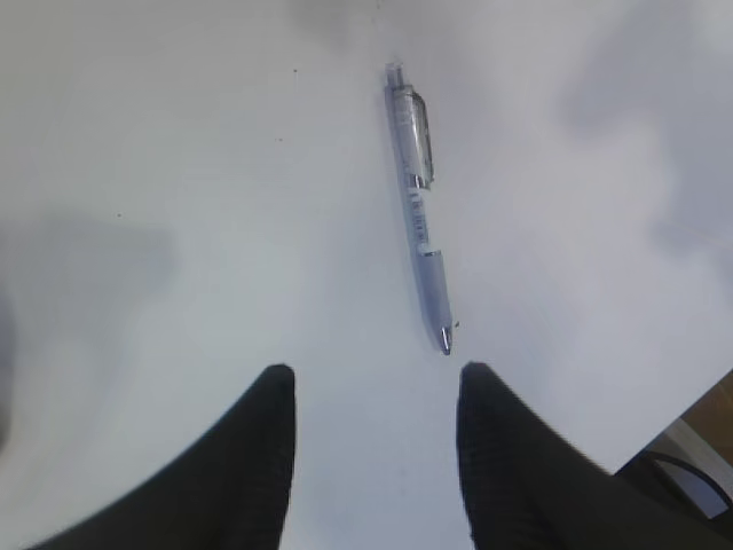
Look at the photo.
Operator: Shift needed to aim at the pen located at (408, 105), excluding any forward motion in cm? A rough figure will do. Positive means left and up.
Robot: [-2, +4]
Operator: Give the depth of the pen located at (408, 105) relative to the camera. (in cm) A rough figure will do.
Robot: 28
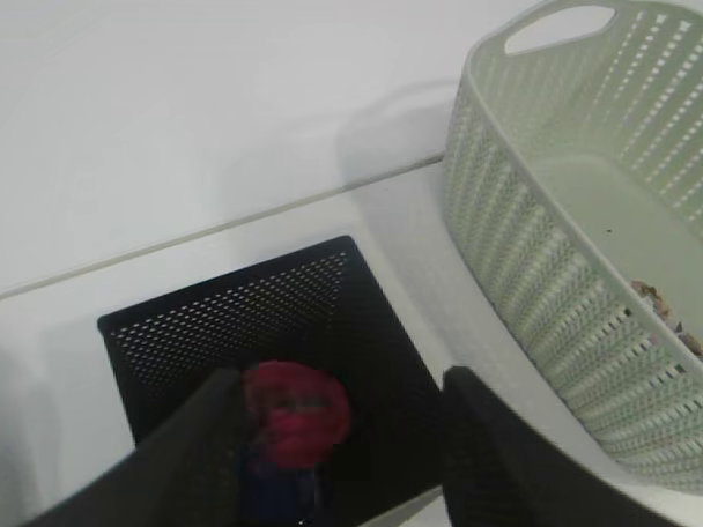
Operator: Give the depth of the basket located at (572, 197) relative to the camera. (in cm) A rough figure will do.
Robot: 33
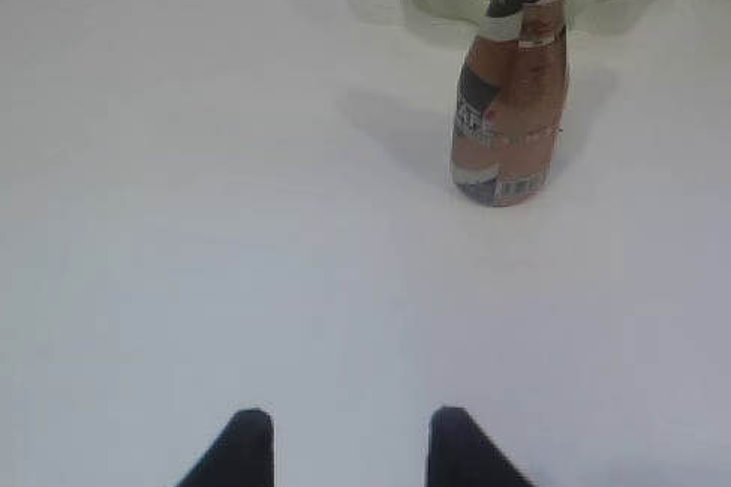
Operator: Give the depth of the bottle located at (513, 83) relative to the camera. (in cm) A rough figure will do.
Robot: 37
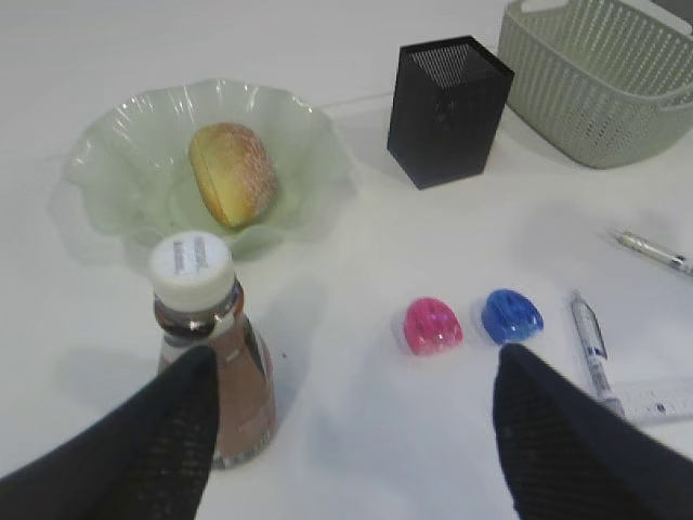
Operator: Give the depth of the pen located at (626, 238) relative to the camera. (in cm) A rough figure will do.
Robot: 46
